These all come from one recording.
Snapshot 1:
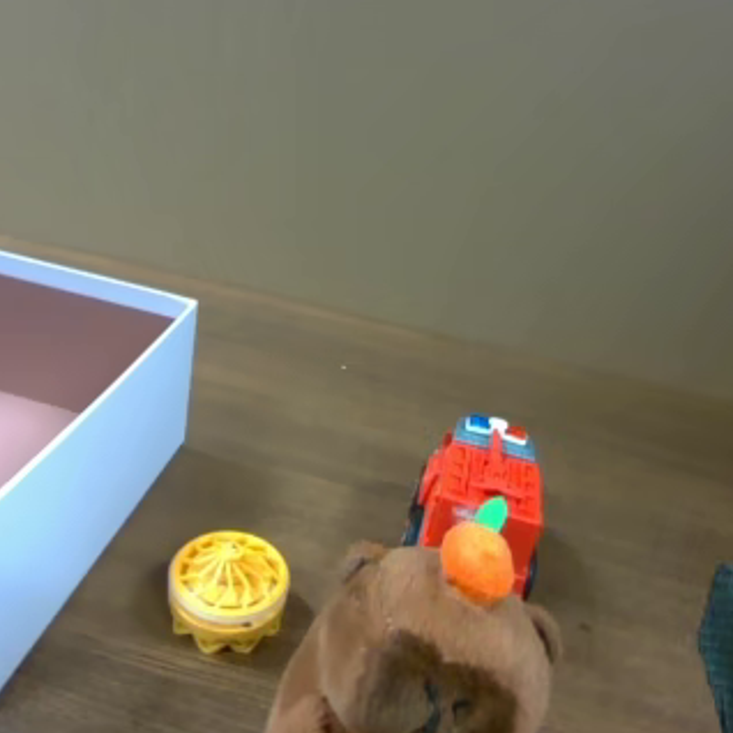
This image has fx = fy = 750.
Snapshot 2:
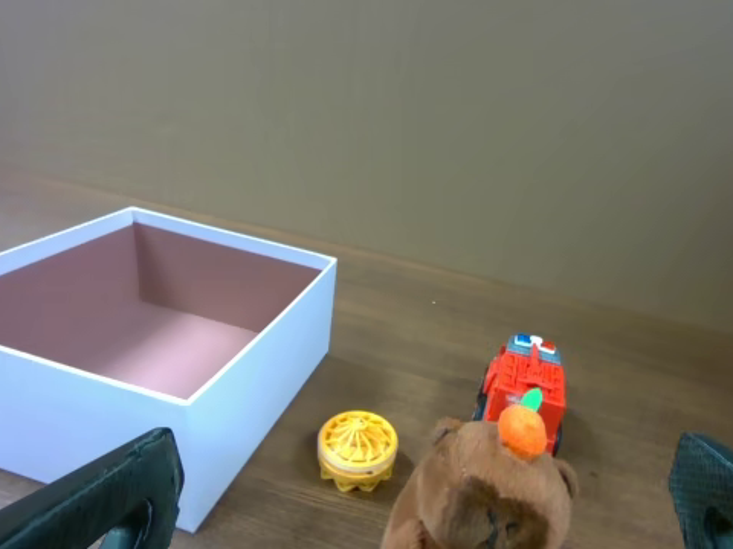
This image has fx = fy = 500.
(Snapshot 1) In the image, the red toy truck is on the right.
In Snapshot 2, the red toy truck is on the right.
